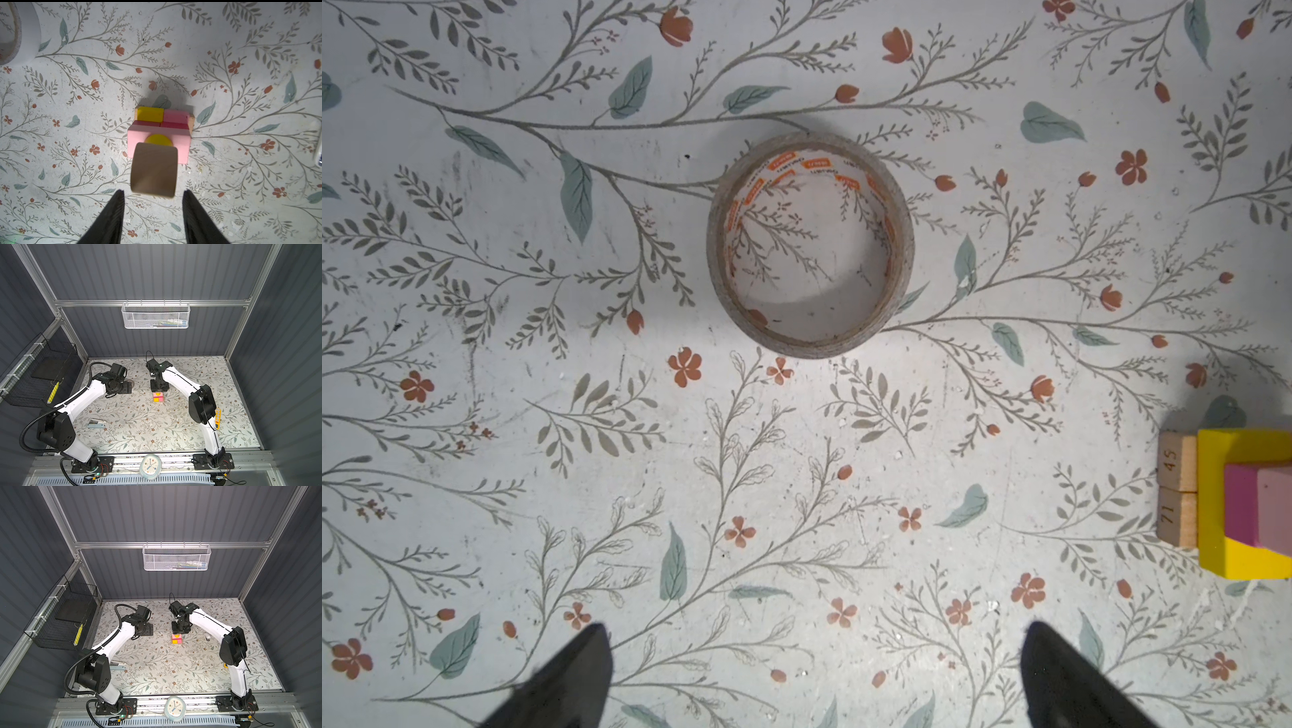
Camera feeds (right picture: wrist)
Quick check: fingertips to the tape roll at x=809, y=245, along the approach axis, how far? 6.4 inches
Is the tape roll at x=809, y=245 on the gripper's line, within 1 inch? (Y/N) N
